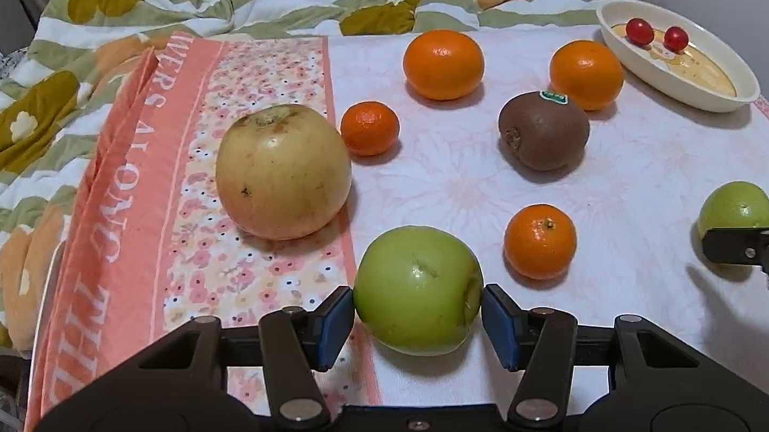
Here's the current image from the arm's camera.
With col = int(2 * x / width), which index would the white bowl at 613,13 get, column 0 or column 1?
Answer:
column 1
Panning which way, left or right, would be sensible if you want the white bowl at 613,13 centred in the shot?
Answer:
right
